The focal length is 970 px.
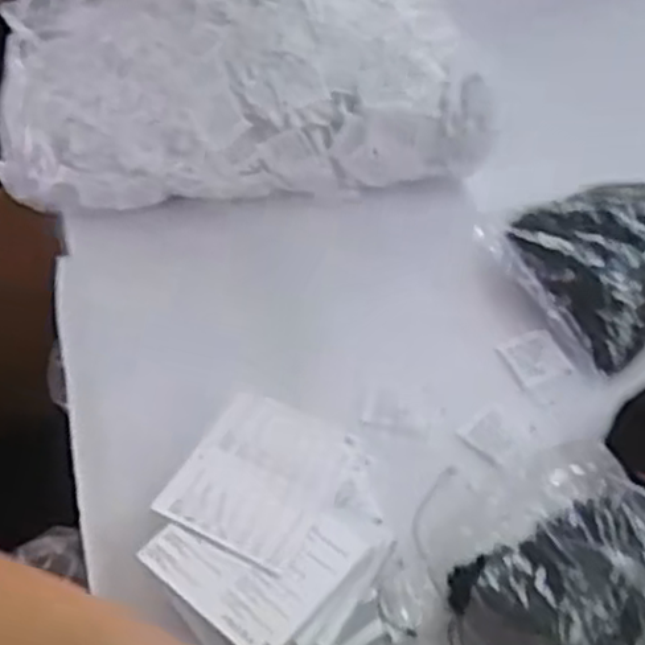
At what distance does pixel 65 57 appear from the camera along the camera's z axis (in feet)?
2.993

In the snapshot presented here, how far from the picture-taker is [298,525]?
55.2 cm

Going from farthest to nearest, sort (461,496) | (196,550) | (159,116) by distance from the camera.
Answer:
(159,116)
(461,496)
(196,550)

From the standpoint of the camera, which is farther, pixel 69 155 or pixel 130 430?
pixel 69 155

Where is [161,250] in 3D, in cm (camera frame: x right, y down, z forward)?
(-13.6, -6.1, 82.0)

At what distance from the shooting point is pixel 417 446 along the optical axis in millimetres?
657

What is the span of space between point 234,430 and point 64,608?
299 millimetres

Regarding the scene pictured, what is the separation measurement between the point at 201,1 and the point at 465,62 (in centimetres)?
23.5

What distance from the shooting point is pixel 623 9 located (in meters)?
1.097

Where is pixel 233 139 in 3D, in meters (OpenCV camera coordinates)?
(-0.071, -0.146, 0.774)

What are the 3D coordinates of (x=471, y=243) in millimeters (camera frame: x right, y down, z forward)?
(113, -60, 746)

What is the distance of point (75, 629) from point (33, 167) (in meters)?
0.590

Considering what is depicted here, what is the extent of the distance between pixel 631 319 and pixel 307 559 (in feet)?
0.986

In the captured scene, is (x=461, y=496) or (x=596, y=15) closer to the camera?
(x=461, y=496)

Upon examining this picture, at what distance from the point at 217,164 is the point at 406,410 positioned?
26.1 centimetres

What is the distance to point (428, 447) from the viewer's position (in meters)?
0.654

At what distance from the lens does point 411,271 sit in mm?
768

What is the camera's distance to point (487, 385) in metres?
0.689

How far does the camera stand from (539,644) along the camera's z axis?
53.1 centimetres

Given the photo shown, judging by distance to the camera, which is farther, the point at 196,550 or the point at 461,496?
the point at 461,496

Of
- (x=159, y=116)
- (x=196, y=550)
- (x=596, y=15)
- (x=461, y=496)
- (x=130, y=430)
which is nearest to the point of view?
(x=196, y=550)

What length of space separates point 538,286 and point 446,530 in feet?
0.646

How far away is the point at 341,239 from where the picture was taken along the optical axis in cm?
80.3
